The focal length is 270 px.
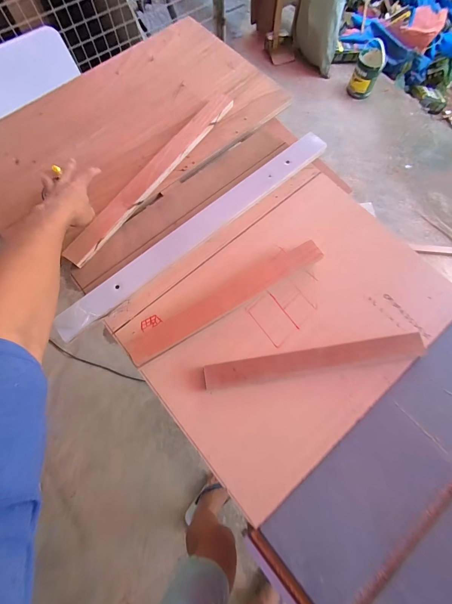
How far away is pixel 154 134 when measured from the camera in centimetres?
66.9

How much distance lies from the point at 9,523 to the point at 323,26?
2777 mm

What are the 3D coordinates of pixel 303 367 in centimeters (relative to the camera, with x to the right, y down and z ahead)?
(13.8, 11.6, 48.0)

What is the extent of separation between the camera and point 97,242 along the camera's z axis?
559 mm

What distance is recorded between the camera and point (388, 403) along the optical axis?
494 mm

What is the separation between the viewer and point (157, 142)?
0.66m

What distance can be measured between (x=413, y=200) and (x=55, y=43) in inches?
79.90

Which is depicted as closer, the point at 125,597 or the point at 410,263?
the point at 410,263

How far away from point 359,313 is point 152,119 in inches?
26.79

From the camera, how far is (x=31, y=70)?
1195 mm

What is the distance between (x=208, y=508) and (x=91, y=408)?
2.134 feet

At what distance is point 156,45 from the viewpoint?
2.523ft

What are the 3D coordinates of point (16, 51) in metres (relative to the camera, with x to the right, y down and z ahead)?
(-0.879, -1.052, 1.136)

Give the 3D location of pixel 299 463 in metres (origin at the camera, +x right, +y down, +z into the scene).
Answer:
(0.122, 0.267, 0.448)

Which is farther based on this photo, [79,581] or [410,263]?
[79,581]

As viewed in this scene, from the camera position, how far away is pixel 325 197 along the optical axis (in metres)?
0.60

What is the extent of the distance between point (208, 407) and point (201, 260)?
280mm

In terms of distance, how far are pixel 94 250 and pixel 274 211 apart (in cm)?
38.9

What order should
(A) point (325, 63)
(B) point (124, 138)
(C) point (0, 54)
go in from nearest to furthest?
1. (B) point (124, 138)
2. (C) point (0, 54)
3. (A) point (325, 63)

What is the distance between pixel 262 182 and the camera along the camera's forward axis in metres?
0.59

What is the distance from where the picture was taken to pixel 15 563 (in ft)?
0.52

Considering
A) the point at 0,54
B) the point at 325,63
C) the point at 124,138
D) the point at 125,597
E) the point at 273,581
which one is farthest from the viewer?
the point at 325,63

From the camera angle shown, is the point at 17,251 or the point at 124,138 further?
the point at 124,138
